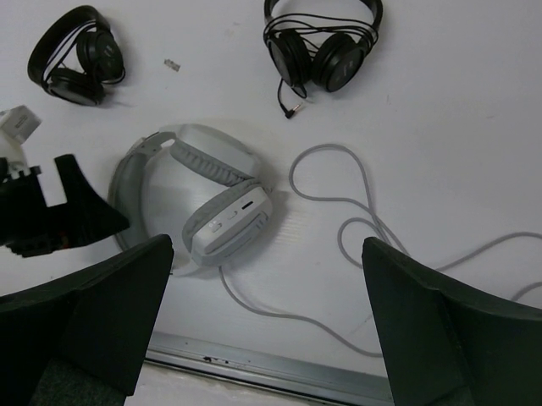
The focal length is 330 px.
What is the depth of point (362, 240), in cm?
40.6
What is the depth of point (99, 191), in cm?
49.4
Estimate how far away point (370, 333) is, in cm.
38.8
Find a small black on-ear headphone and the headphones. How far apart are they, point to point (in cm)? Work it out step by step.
Small black on-ear headphone: at (98, 51), depth ≈ 46.5 cm
Headphones: at (232, 219), depth ≈ 35.2 cm
Gap in the image plane ≈ 31.0 cm
Depth gap = 46.5 − 35.2 = 11.3 cm
Straight-line distance = √(gap in the image plane² + depth gap²) = √(31.0² + 11.3²) = 33.0 cm
